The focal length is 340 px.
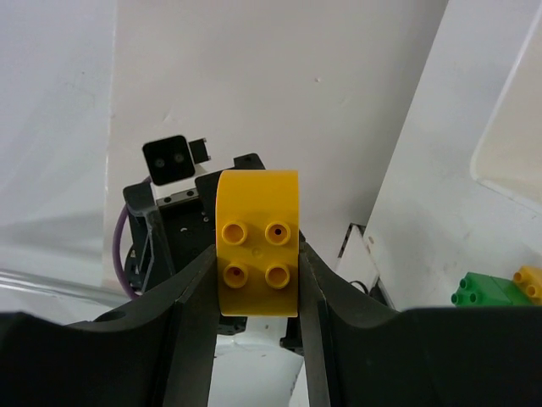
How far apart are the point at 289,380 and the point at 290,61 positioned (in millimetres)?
884

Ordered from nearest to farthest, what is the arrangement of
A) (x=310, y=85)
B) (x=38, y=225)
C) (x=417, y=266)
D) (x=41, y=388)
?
(x=41, y=388), (x=417, y=266), (x=310, y=85), (x=38, y=225)

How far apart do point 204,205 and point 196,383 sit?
203 millimetres

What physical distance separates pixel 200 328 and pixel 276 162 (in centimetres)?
61.5

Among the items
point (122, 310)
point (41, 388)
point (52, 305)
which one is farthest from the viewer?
point (52, 305)

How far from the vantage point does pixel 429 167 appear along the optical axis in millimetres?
479

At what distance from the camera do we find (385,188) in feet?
2.034

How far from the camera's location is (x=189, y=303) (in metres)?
0.085

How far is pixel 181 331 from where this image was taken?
0.078m

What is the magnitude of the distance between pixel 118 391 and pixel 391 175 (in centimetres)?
60.9

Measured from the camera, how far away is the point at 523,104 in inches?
8.63

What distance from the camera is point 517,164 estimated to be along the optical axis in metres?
0.232

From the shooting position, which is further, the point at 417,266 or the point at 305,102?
the point at 305,102

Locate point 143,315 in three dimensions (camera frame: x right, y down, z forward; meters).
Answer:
(-0.028, 0.024, 0.072)

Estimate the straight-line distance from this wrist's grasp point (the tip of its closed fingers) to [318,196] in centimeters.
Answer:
59.1

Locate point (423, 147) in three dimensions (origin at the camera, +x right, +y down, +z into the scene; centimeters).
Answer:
(23.1, -8.9, 51.1)

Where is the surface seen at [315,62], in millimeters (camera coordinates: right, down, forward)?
(80, -268, 623)

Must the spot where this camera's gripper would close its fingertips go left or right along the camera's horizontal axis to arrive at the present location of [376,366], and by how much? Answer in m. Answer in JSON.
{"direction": "right", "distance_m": 0.019}

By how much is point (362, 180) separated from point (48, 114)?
677mm

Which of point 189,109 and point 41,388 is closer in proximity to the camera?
point 41,388

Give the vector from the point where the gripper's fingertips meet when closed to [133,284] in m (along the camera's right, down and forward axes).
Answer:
(-0.134, 0.060, 0.185)

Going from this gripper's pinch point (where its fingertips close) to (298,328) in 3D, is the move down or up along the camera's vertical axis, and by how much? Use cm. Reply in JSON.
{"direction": "down", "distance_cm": 14.2}

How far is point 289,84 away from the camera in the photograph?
0.638 m

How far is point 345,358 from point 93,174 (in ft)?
2.663

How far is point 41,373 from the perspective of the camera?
3.7 centimetres

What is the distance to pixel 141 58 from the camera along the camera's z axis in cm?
61.3

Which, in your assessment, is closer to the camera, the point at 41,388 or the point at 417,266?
the point at 41,388
